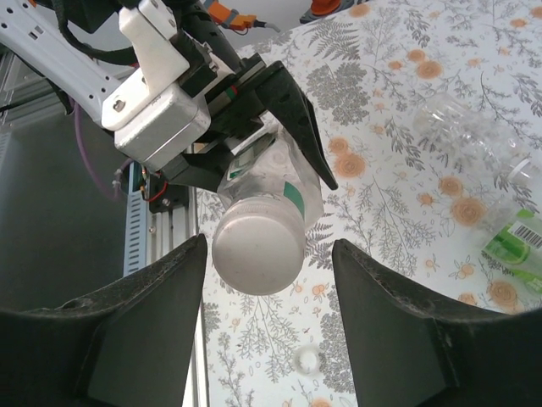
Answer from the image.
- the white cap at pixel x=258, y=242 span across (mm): 38
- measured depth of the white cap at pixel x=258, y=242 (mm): 136
